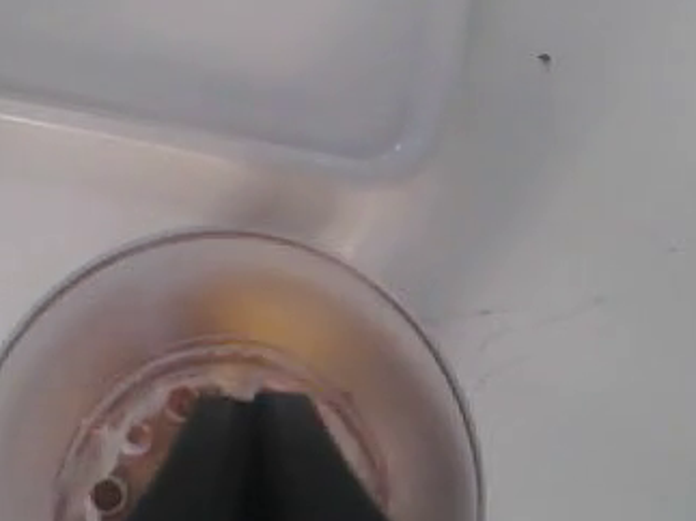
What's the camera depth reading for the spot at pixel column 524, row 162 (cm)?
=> ~36.3 cm
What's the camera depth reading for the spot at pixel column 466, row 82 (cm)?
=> ~36.5 cm
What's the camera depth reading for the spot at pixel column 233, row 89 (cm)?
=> ~35.1 cm
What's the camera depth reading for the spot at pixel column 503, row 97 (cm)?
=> ~36.5 cm
